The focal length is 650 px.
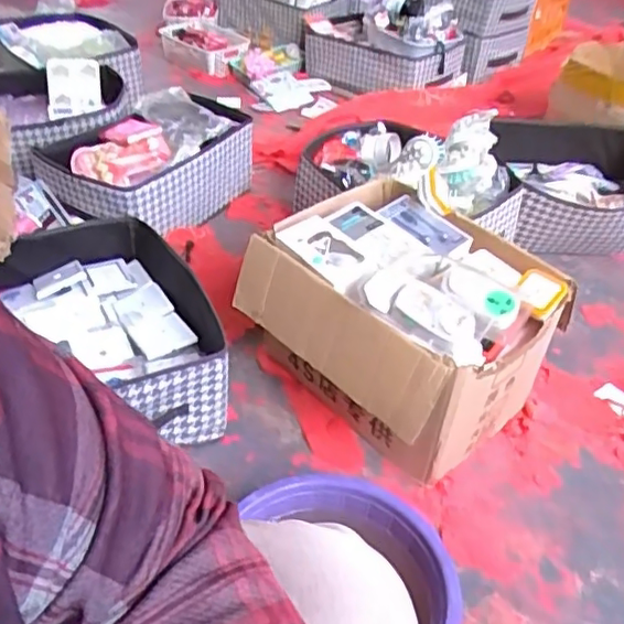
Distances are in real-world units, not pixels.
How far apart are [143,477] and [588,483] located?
905 mm

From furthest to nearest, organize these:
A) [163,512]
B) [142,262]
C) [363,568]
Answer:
[142,262], [363,568], [163,512]

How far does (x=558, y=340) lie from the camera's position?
1.272m

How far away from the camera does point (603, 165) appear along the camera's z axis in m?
1.588

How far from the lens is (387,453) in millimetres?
1020

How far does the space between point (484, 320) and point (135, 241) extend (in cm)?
67.3

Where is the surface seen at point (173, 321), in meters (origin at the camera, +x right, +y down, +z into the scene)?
(-0.237, 0.016, 1.120)

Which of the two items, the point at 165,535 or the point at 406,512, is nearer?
the point at 165,535

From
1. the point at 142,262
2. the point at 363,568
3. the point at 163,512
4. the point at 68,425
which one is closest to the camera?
the point at 68,425

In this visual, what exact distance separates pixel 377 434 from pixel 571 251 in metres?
0.763

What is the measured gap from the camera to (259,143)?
185.0 centimetres

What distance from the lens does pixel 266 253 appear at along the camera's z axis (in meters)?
0.969

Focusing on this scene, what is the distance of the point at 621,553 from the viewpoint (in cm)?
91.6

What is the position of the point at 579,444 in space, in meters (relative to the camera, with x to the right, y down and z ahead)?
(0.437, 0.217, 1.067)

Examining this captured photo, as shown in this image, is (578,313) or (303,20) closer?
(578,313)

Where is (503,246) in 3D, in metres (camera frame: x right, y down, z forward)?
(0.299, -0.102, 1.019)

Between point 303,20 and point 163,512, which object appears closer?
point 163,512

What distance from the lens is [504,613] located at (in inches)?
32.94

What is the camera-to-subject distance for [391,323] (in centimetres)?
85.1

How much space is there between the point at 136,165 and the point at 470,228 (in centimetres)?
76.6

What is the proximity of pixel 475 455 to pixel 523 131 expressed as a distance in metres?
0.841

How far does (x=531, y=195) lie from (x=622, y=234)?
0.266m

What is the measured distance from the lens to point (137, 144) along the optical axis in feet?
4.871
